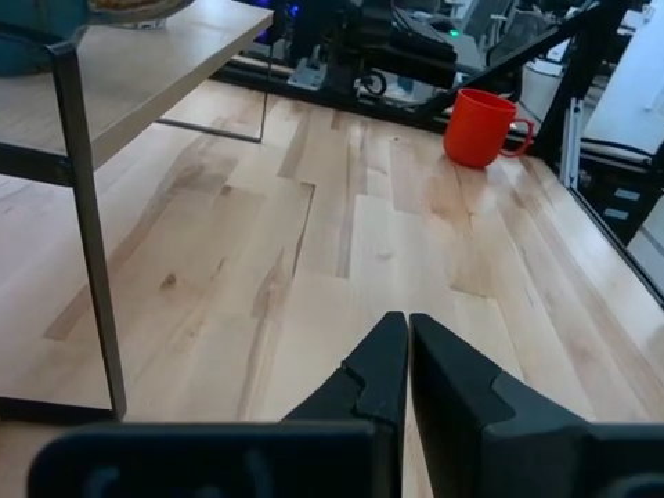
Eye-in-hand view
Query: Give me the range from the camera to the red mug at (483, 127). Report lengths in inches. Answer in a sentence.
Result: In camera coordinates, the red mug at (483, 127) has a depth of 26.2 in.
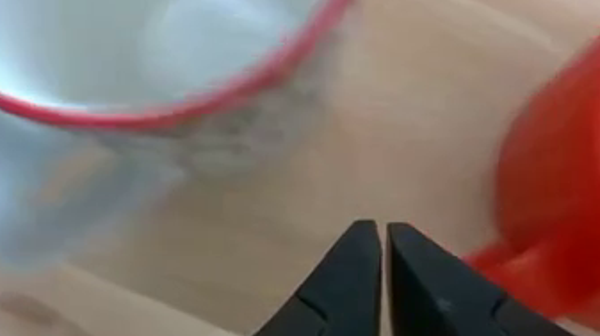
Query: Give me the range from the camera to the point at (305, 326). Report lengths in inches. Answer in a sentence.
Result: In camera coordinates, the point at (305, 326) has a depth of 2.7 in.
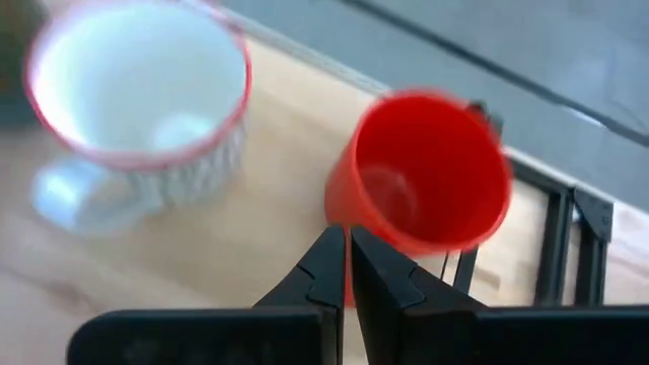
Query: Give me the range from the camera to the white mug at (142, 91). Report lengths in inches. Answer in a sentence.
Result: In camera coordinates, the white mug at (142, 91) has a depth of 5.4 in.
